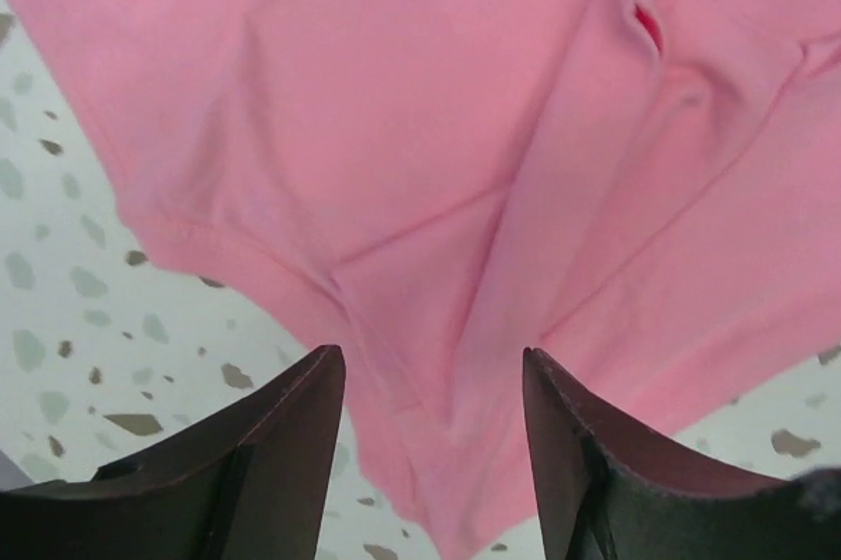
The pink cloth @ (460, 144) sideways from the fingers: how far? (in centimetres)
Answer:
Right by 0.8 cm
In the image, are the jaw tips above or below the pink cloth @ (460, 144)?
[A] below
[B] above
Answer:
A
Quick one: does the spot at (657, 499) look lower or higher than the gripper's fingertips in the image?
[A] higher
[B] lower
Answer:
B
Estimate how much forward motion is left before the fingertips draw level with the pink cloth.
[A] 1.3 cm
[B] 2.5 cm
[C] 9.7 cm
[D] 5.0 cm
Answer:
C
